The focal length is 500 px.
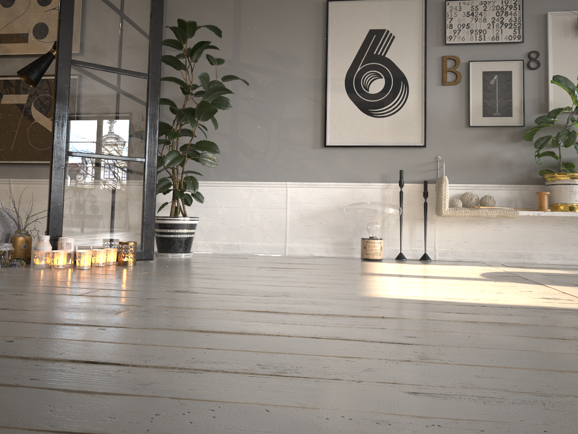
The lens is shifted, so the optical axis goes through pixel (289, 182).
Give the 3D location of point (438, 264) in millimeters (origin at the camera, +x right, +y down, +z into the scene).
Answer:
(1052, 576, 3518)

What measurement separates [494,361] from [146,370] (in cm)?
75

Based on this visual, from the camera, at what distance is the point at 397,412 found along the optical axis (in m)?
0.81

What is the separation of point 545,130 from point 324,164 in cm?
173

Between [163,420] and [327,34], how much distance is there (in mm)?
3770

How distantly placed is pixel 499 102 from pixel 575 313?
8.31ft

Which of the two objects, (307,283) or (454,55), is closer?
(307,283)

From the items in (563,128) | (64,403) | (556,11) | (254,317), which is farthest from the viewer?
(556,11)

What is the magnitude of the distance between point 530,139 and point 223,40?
2.61 metres

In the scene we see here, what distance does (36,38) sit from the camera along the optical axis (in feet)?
14.9

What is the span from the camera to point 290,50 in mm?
4203

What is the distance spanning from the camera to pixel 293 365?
105 cm

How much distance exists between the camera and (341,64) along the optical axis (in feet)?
13.5

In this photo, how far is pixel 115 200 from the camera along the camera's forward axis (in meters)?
3.14

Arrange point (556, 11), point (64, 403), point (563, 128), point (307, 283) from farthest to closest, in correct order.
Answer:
point (556, 11), point (563, 128), point (307, 283), point (64, 403)

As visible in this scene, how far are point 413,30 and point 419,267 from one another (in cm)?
194

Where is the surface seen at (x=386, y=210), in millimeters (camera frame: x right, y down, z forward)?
(694, 197, 3559)

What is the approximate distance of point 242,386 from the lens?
3.01ft

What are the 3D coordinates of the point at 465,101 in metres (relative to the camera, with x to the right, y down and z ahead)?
(1.40, -0.65, 3.97)

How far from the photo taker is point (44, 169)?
4.45 m

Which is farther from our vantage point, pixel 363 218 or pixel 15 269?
pixel 363 218

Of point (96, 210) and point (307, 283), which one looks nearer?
point (307, 283)

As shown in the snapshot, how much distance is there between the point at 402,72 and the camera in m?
4.03
